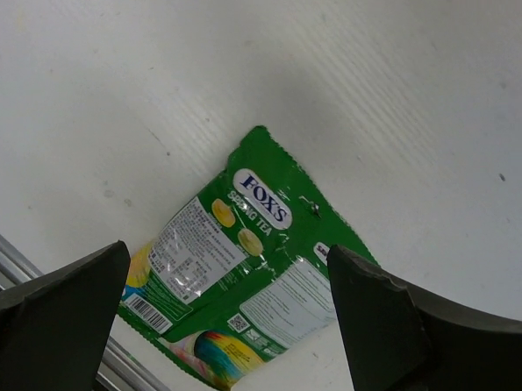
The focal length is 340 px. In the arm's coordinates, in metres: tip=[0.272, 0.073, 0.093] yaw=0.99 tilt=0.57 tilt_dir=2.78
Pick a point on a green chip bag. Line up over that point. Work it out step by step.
Green chip bag: pixel (228, 287)
Spot straight below the gripper: (244, 210)
Offset right in the picture ≈ -0.010 m
Offset up in the picture ≈ -0.053 m
Picture right, in the arm's axes = (cos(yaw), sin(yaw)) = (cos(0.99), sin(0.99)) = (0.549, 0.836)
Picture up, in the arm's axes = (-sin(yaw), cos(yaw)) = (-0.836, 0.549)
Move = offset right × picture right + offset up × picture up = -0.010 × (0.549, 0.836) + (-0.053) × (-0.836, 0.549) = (0.039, -0.037) m
Goal = tip + move = (0.272, 0.073) + (0.039, -0.037) = (0.311, 0.036) m
Length of the move = √(0.039² + (-0.037)²) = 0.054 m
Lined up already (within 0.02 m)? 0.054 ≥ 0.02, so no
